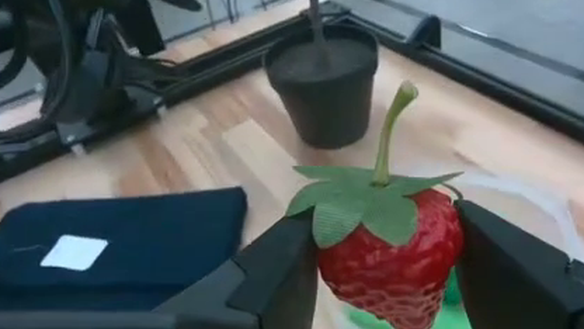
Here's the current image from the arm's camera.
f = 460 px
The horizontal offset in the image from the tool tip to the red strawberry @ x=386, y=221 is 0.2 cm left.
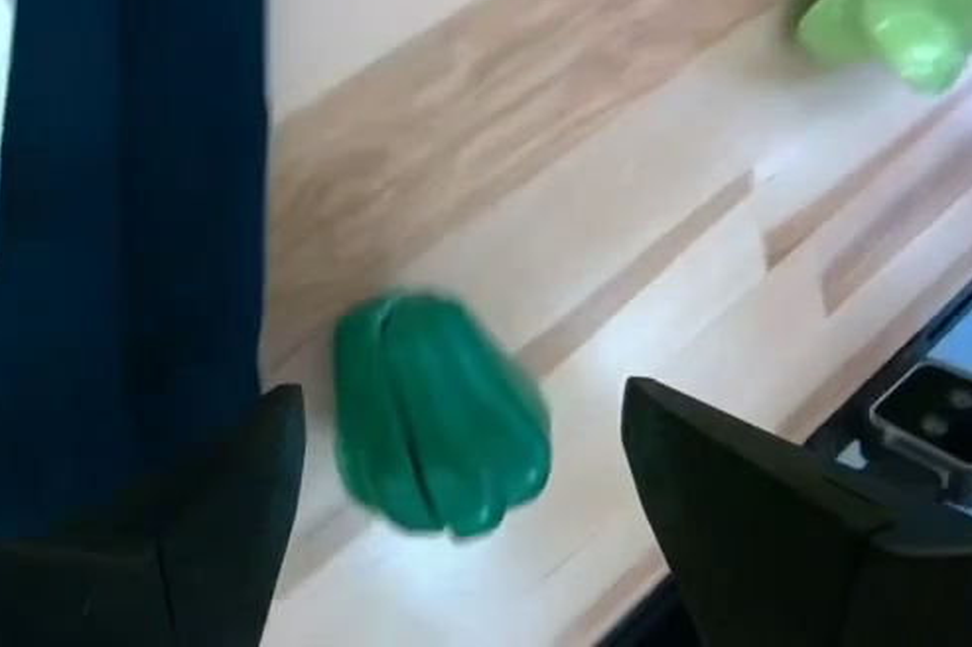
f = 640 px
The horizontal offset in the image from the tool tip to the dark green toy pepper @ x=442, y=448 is 0.2 cm left.
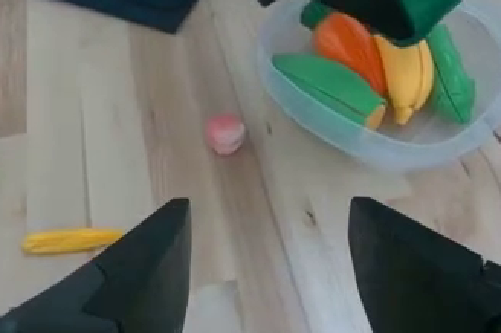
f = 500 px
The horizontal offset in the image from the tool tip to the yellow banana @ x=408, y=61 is 11.9 cm right.
